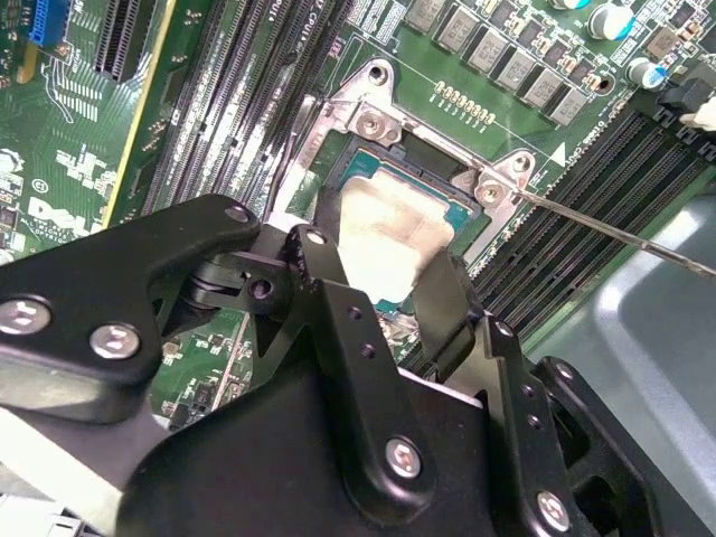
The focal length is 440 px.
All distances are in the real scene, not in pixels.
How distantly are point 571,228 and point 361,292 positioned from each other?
0.105m

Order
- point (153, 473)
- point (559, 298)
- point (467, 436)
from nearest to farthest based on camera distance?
point (153, 473)
point (467, 436)
point (559, 298)

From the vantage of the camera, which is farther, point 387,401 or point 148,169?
point 148,169

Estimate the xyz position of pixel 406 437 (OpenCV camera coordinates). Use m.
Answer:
(0.007, 0.025, 0.065)

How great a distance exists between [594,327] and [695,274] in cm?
3.9

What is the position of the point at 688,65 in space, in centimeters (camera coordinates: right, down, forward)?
(10.0, -6.0, 13.2)

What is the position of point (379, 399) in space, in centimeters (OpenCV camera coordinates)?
(0.4, 2.1, 6.9)

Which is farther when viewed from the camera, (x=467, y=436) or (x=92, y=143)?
(x=92, y=143)

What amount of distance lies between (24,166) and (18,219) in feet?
0.075

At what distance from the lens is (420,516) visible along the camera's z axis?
2.46 inches

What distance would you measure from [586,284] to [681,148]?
59 millimetres

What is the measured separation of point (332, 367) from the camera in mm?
75

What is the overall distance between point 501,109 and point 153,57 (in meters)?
0.100

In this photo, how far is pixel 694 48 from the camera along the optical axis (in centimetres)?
13.0

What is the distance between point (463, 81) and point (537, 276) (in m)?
0.082

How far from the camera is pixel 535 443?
0.081 m

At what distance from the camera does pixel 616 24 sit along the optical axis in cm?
11.9

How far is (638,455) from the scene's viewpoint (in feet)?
0.310

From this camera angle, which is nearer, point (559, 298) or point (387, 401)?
point (387, 401)

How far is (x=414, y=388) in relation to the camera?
0.086 meters

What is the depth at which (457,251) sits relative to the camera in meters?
0.168

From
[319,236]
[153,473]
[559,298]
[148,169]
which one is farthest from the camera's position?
[559,298]

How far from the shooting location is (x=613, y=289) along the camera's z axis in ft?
0.576
